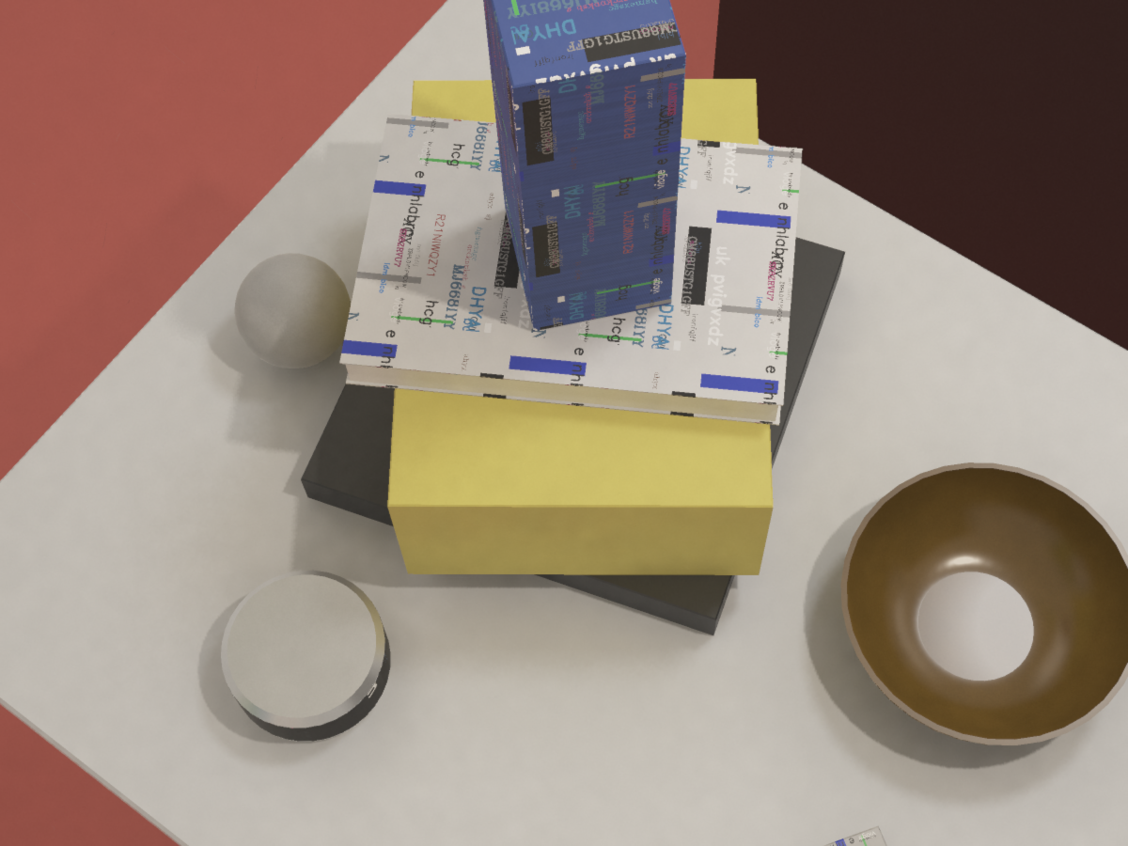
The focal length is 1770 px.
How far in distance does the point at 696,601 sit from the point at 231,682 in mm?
243

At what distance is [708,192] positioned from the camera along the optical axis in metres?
0.89

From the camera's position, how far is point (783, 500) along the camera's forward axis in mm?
975

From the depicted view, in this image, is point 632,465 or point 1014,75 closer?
point 632,465

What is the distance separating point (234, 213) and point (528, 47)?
1374 mm

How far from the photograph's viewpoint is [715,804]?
90.4 cm

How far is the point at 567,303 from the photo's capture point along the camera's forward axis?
842mm

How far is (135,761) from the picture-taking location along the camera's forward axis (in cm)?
92.1

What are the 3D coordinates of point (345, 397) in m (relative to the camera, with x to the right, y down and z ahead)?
(-0.121, -0.014, 0.979)

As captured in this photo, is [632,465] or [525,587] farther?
[525,587]

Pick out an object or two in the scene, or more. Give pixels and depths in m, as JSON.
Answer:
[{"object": "bowl", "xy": [989, 603], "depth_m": 0.942}, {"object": "box", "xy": [588, 150], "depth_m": 0.730}]

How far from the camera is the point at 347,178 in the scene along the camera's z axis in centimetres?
107.2

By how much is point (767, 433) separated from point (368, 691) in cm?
24.3

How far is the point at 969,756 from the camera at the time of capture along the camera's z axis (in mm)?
911

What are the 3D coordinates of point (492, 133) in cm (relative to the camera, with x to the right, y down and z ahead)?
(-3.7, -14.9, 91.1)

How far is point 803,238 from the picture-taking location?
3.431 ft

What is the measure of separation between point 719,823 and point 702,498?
177mm
